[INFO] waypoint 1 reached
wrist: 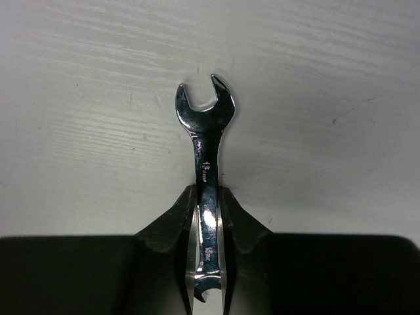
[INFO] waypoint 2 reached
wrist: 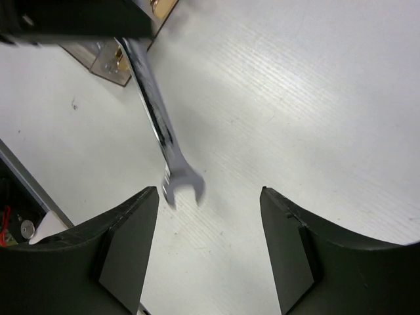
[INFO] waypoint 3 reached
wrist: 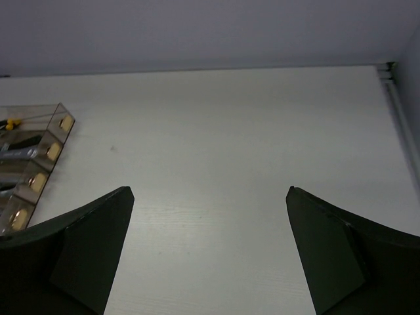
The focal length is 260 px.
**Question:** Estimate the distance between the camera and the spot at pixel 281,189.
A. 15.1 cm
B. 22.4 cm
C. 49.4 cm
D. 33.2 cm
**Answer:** C.

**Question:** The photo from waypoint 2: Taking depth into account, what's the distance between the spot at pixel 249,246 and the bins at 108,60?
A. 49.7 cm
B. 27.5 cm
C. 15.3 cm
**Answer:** B.

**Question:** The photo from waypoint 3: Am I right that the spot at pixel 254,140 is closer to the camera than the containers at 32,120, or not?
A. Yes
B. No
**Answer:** A.

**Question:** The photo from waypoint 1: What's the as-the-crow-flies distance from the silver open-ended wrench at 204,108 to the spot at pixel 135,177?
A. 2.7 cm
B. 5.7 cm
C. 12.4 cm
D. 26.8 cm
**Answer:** B.

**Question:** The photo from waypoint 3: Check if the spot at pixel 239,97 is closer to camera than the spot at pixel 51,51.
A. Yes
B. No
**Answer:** A.

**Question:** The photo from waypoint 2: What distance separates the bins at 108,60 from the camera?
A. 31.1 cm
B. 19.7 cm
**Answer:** A.

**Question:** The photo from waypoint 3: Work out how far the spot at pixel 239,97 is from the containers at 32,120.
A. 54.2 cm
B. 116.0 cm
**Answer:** A.

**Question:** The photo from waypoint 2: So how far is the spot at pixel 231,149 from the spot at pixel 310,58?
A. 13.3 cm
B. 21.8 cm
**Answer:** A.

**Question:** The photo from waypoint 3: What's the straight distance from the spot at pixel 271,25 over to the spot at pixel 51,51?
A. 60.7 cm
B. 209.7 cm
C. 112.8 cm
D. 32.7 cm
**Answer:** A.

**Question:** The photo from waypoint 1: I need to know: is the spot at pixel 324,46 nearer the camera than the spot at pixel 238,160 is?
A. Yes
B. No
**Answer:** A.

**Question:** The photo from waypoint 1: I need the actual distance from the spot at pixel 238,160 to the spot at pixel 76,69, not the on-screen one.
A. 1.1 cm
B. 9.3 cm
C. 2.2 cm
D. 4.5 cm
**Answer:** B.

